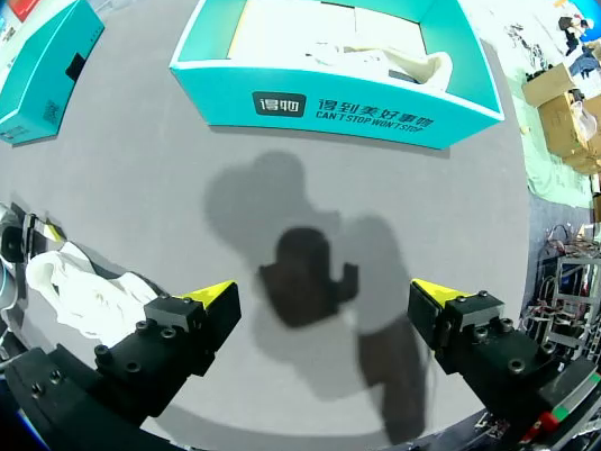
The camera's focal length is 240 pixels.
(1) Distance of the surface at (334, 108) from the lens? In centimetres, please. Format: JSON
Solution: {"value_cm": 23.4}
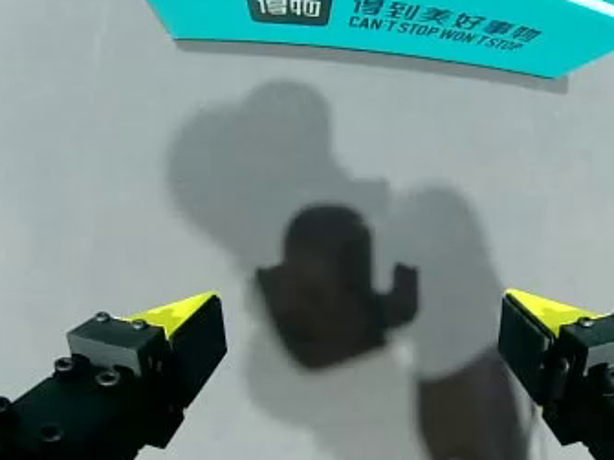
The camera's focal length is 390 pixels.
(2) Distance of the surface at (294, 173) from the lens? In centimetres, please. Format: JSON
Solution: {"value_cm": 30.3}
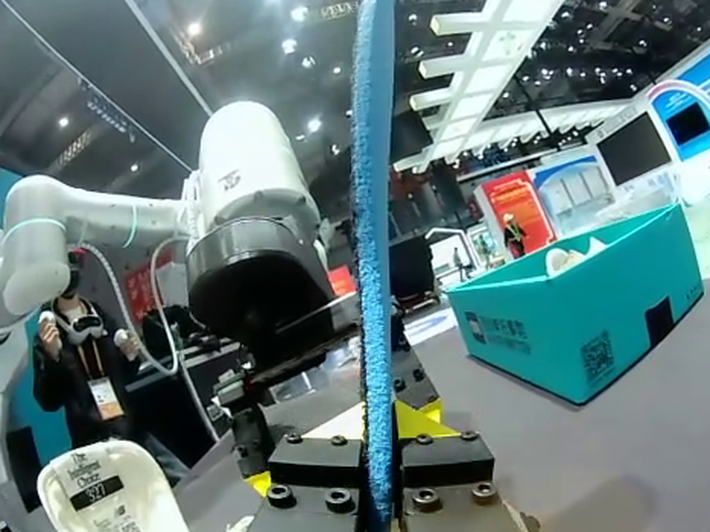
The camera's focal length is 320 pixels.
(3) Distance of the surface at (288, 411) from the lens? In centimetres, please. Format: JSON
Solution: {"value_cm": 75.5}
